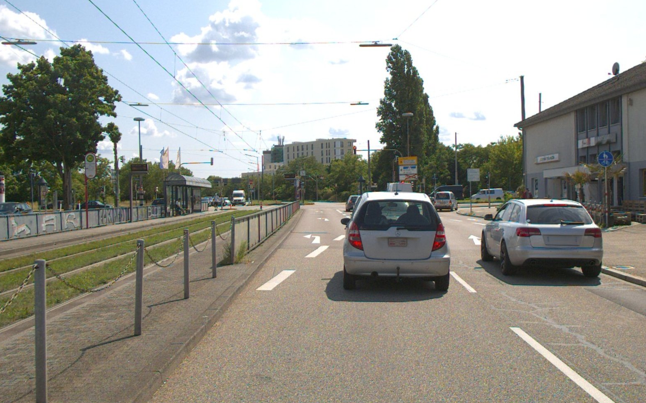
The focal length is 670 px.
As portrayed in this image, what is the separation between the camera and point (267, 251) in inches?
684

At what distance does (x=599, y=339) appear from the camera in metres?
7.13

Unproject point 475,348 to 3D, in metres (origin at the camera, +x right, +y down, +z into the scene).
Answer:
(1.53, 1.42, 6.70)

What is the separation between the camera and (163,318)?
787cm

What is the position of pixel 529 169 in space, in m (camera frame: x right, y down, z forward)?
(16.53, -2.45, 53.15)

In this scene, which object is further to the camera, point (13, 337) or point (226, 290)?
point (226, 290)

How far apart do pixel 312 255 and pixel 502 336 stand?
33.0 feet

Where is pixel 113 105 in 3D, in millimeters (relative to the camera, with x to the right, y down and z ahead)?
(-18369, -8084, 59177)

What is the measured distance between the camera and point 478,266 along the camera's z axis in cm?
1465

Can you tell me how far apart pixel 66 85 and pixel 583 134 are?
40.2 m

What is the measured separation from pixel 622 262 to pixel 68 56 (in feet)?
175

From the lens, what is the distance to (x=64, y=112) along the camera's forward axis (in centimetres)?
5324

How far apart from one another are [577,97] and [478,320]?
136ft

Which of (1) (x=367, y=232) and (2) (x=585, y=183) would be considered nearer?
(1) (x=367, y=232)

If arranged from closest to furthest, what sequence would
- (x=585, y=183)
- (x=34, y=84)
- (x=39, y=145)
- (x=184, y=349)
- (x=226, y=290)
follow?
(x=184, y=349) < (x=226, y=290) < (x=585, y=183) < (x=34, y=84) < (x=39, y=145)

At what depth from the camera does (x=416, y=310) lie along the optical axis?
8.99 metres

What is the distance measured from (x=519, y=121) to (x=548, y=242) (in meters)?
43.5

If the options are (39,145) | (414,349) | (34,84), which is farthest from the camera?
(39,145)

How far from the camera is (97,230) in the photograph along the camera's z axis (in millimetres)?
31358

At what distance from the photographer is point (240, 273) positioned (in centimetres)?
1240

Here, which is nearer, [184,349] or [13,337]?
[184,349]

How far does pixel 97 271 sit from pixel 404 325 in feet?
30.5

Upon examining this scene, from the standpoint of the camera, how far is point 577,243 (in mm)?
11897
